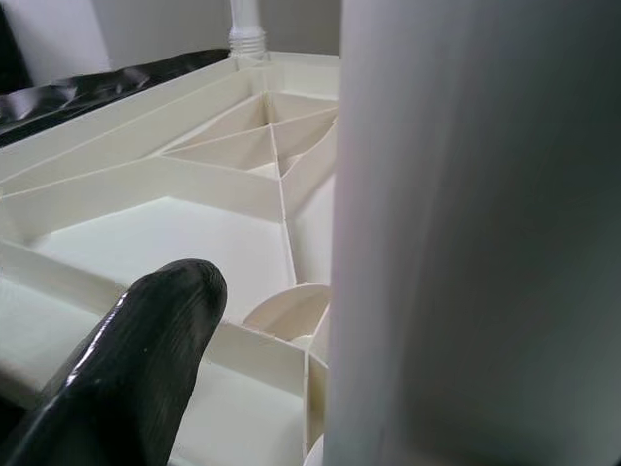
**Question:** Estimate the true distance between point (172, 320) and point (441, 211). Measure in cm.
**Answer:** 4.9

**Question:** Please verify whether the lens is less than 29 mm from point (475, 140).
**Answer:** Nope

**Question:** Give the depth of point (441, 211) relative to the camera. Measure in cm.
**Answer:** 5.7

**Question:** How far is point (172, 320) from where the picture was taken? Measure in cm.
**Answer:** 7.1

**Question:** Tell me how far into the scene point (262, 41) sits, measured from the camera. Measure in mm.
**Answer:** 496

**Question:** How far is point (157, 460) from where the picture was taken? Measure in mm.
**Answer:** 63

